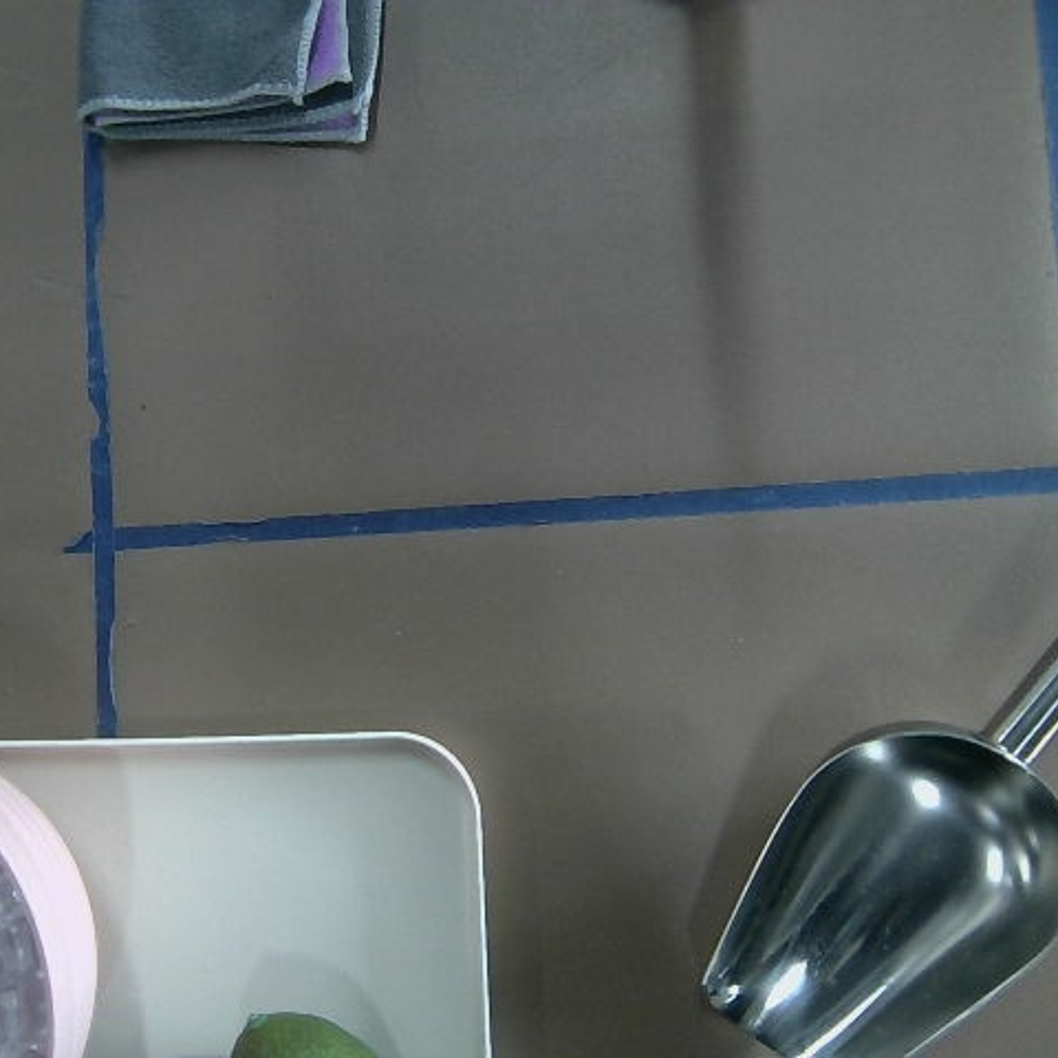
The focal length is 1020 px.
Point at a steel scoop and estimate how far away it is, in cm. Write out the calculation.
Pixel: (918, 876)
Edges: (904, 729), (1055, 938)
Apparent span = √((1055 - 904)² + (938 - 729)²) = 258 px
Physical span ≈ 8.9 cm
Distance from the camera = focal length × physical span / apparent span = 1020 × 8.9 / 258 = 35.2 cm
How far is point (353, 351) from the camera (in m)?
0.44
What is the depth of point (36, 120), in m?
0.47
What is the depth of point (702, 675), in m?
0.41
